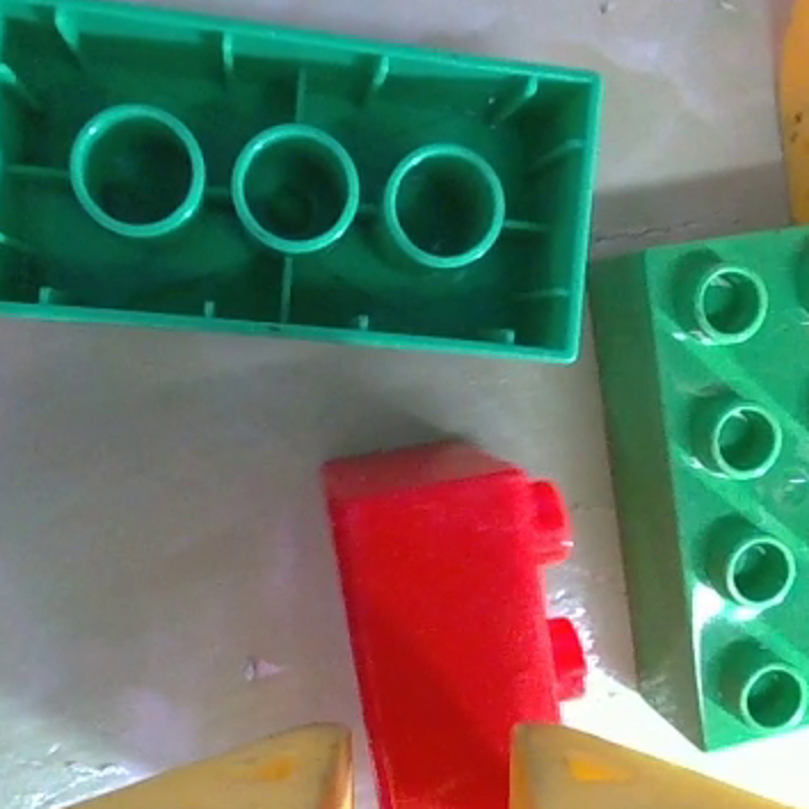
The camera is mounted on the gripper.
What's the left-right separation from the fingertips to the green lego near (252,197)?
A. 20 mm to the right B. 20 mm to the left
B.
From the wrist camera's point of view, how high or low is the green lego near (252,197) relative to the gripper's aim?
A. 46 mm up B. 46 mm down
A.
Report the depth value at the green lego near (252,197).
A. 100 mm B. 817 mm C. 201 mm D. 405 mm
A.
